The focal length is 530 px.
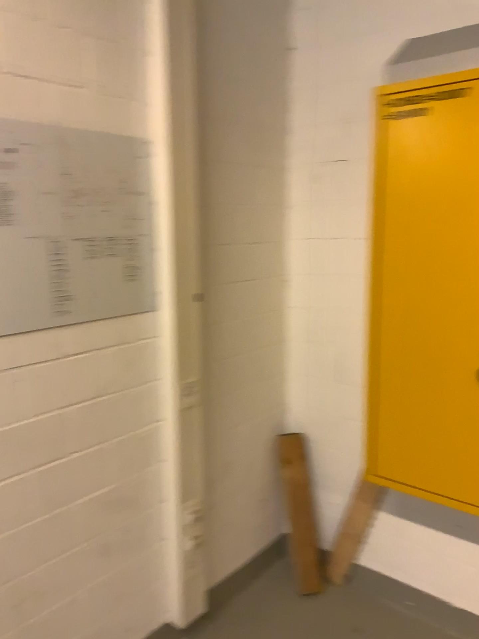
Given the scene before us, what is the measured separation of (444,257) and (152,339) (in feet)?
3.15

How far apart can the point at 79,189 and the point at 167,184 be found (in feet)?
1.00

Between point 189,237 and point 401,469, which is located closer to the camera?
point 401,469

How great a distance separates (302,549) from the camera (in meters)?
2.32

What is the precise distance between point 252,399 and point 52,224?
48.1 inches

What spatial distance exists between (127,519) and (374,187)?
137 centimetres

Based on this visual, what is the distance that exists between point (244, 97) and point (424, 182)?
0.91 m

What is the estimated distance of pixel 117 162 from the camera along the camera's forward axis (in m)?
1.65

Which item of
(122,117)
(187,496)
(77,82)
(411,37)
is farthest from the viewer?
(187,496)

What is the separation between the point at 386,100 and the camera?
1598 millimetres

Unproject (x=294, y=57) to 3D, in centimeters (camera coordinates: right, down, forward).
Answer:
(22, -101, 211)

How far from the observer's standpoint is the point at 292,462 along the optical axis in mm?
2340

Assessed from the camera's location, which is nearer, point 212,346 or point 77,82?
point 77,82

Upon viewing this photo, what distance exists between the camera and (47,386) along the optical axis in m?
1.53

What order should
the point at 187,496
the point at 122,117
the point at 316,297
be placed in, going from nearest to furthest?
the point at 122,117 → the point at 187,496 → the point at 316,297

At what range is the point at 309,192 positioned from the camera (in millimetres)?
2152

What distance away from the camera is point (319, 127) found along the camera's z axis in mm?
2084

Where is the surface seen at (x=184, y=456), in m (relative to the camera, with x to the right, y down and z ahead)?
(-0.20, 0.55, 2.02)

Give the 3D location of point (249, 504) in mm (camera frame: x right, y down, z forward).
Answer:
(50, 875, 2428)

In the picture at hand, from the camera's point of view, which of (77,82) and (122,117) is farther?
(122,117)

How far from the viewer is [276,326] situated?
7.70 ft

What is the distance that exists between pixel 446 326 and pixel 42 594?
4.72ft

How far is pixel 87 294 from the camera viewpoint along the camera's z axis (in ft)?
5.27
